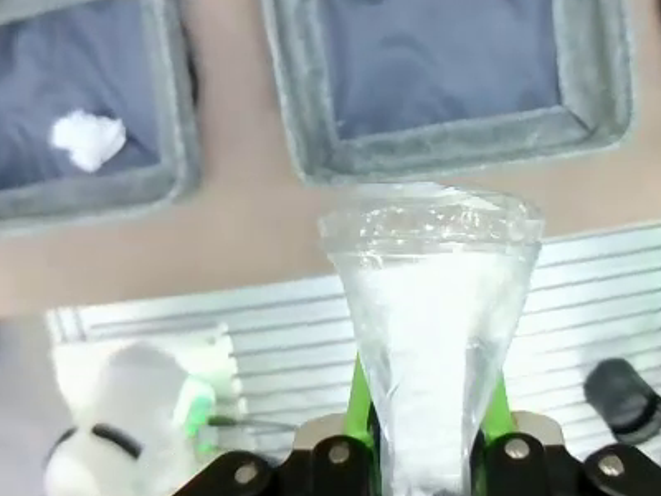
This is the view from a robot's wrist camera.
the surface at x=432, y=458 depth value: 110 mm
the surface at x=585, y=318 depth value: 730 mm
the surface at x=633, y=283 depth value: 716 mm
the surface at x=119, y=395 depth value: 649 mm
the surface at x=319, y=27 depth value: 493 mm
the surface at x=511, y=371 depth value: 752 mm
